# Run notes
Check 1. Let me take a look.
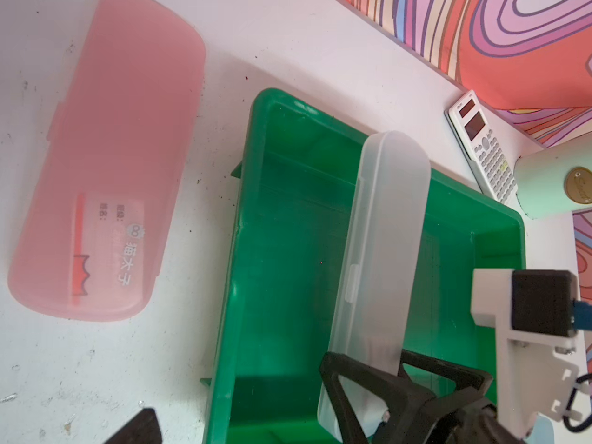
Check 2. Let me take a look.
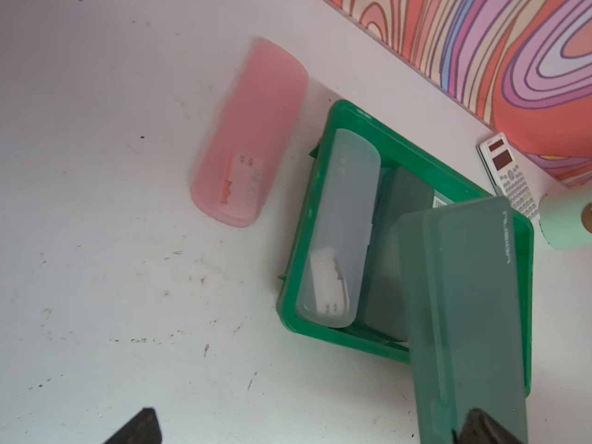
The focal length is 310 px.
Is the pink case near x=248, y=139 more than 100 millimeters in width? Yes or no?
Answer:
No.
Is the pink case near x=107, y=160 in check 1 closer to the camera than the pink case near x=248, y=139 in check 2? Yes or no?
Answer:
Yes.
